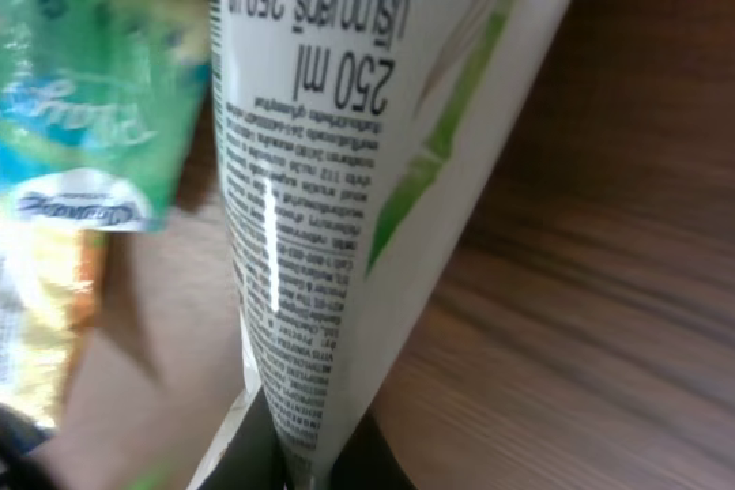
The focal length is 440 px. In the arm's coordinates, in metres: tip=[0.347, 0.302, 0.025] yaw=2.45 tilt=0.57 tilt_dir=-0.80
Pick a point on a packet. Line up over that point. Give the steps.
Packet: pixel (89, 67)
Where the gripper would land: (368, 338)
Error right in the picture ≈ -0.069 m
Error up in the picture ≈ 0.068 m
Picture right, in the arm's axes = (cos(yaw), sin(yaw)) = (cos(2.45), sin(2.45)) = (-0.770, 0.638)
Picture up, in the arm's axes = (-sin(yaw), cos(yaw)) = (-0.638, -0.770)
Move = error right × picture right + error up × picture up = -0.069 × (-0.770, 0.638) + 0.068 × (-0.638, -0.770) = (0.010, -0.096) m
Goal = tip + move = (0.347, 0.302) + (0.010, -0.096) = (0.357, 0.206) m
Distance to move = √(0.010² + (-0.096)²) = 0.097 m
Lined up already (within 0.02 m)? 0.097 ≥ 0.02, so no
